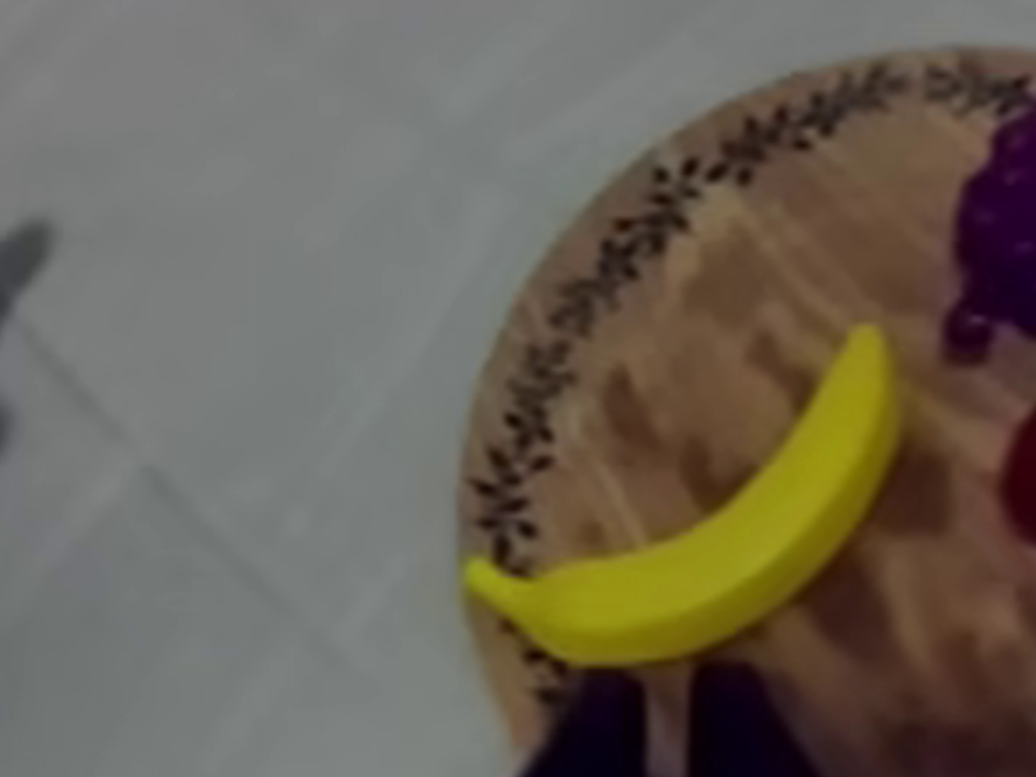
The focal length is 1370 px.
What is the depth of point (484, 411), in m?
0.442
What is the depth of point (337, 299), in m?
0.486
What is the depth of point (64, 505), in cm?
47.7
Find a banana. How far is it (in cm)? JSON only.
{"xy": [649, 603], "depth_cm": 37.9}
